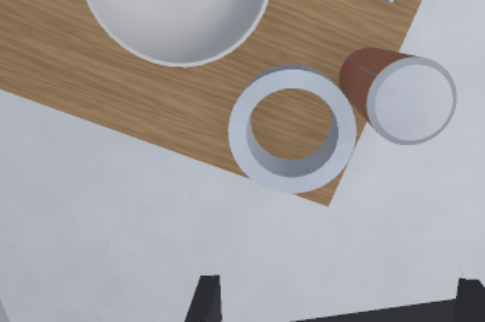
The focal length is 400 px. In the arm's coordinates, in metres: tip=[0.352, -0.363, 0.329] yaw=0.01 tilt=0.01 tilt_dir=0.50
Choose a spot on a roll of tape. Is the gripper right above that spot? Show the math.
Roll of tape: at (299, 168)
Going straight down, the gripper lands at: (301, 118)
Error right in the image ~ -0.002 m
Error up in the image ~ -0.040 m
Image right, in the arm's axes = (cos(yaw), sin(yaw)) = (cos(0.01), sin(0.01)) = (1.000, 0.010)
Image up, in the arm's axes = (-sin(yaw), cos(yaw)) = (-0.010, 1.000)
Move = error right * image right + error up * image up = -0.002 * (1.000, 0.010) + (-0.040) * (-0.010, 1.000) = (-0.002, -0.040) m
Goal = tip + move = (0.352, -0.363) + (-0.002, -0.040) = (0.350, -0.403) m
Length of the move = sqrt((-0.002)**2 + (-0.040)**2) = 0.040 m
Lined up (within 0.02 m)? 0.040 >= 0.02, so no
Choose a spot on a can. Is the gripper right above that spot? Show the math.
Can: at (400, 93)
Going straight down, the gripper lands at: (301, 118)
Error right in the image ~ 0.050 m
Error up in the image ~ 0.044 m
Image right, in the arm's axes = (cos(yaw), sin(yaw)) = (cos(0.01), sin(0.01)) = (1.000, 0.010)
Image up, in the arm's axes = (-sin(yaw), cos(yaw)) = (-0.010, 1.000)
Move = error right * image right + error up * image up = 0.050 * (1.000, 0.010) + 0.044 * (-0.010, 1.000) = (0.050, 0.044) m
Goal = tip + move = (0.352, -0.363) + (0.050, 0.044) = (0.402, -0.319) m
Length of the move = sqrt(0.050**2 + 0.044**2) = 0.067 m
Lined up (within 0.02 m)? 0.067 >= 0.02, so no
